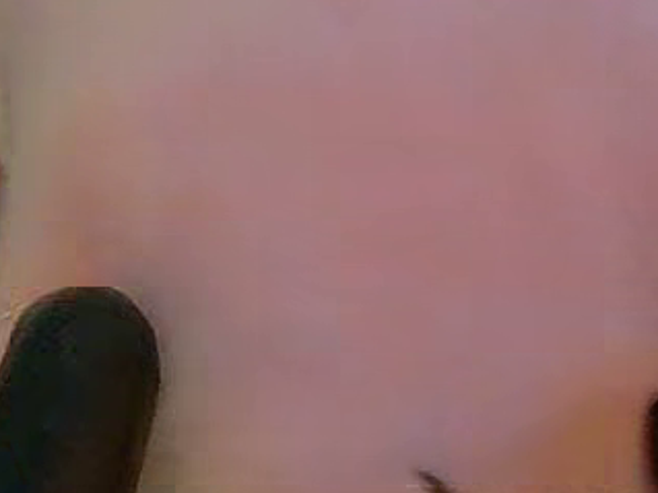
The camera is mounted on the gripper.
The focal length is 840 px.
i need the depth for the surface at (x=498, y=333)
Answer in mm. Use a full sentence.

The estimated depth of the surface at (x=498, y=333) from the camera is 103 millimeters.

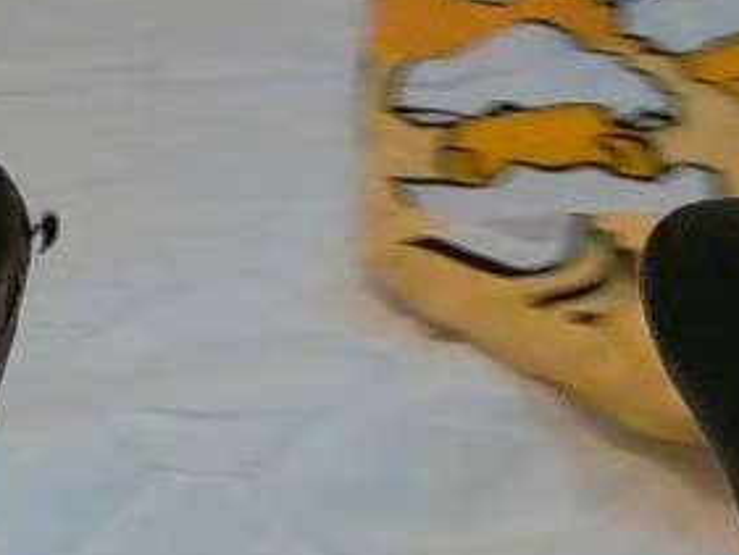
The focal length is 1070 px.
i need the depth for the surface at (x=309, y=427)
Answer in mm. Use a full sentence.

The estimated depth of the surface at (x=309, y=427) from the camera is 379 millimeters.

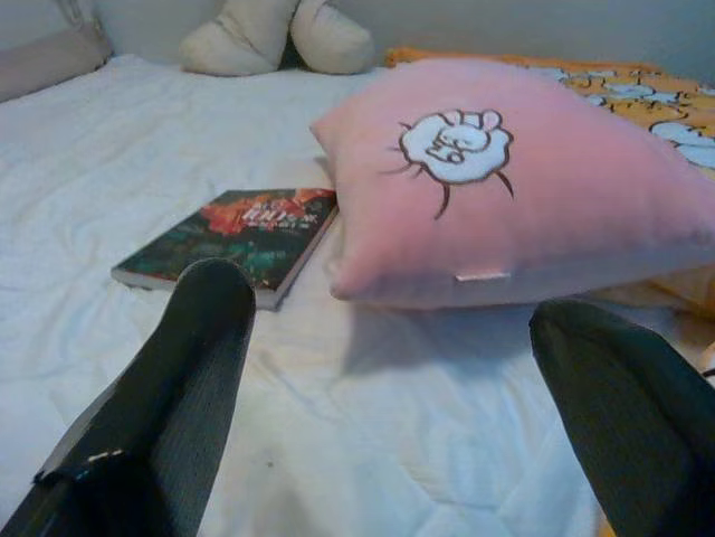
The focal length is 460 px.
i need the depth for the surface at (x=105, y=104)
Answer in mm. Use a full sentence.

The estimated depth of the surface at (x=105, y=104) from the camera is 825 millimeters.

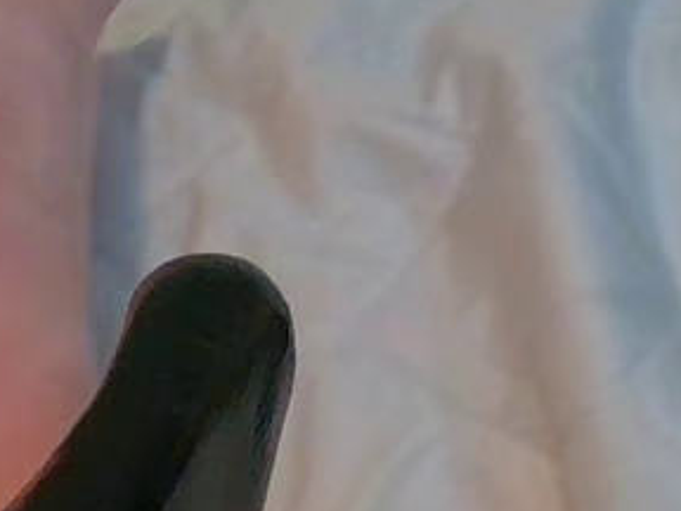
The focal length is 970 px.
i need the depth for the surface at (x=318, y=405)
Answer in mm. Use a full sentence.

The estimated depth of the surface at (x=318, y=405) from the camera is 294 millimeters.

